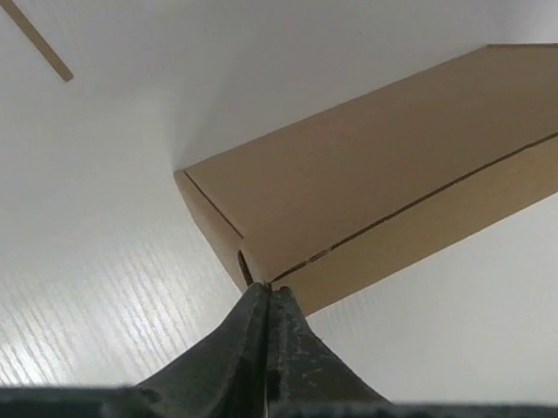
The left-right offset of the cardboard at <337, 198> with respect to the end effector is 2.0 cm right.
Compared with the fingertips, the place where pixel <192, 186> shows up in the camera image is higher.
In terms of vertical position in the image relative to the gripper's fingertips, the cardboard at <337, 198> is further up.
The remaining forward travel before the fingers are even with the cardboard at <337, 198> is 4.1 cm.
